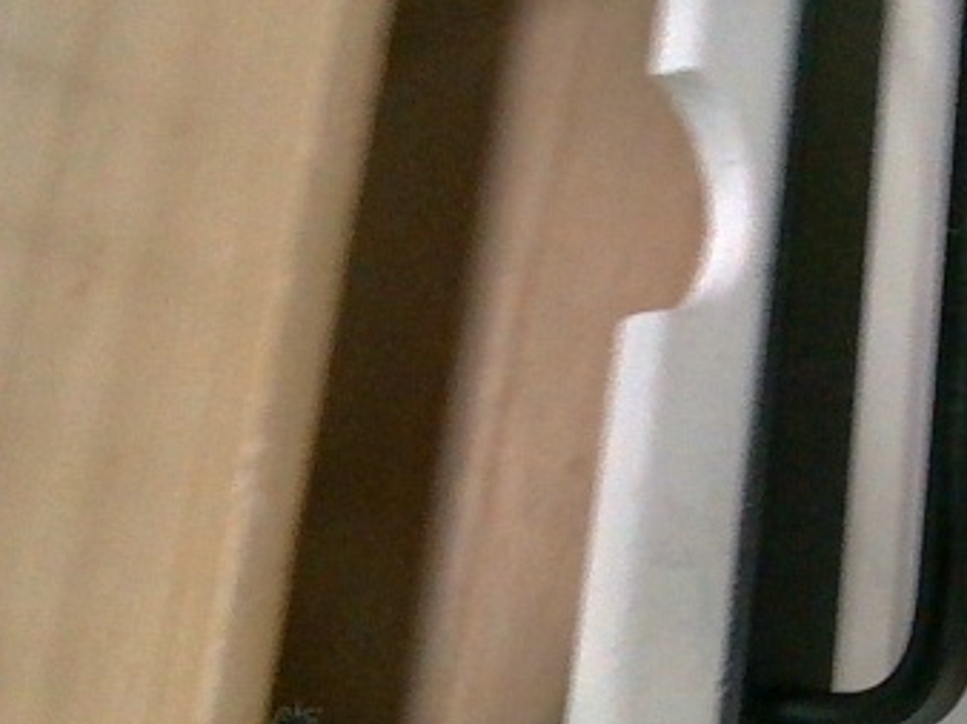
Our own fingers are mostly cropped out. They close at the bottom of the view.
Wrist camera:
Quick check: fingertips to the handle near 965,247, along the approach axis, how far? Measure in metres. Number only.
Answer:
0.094
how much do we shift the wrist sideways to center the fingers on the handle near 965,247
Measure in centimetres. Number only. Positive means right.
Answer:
4.1
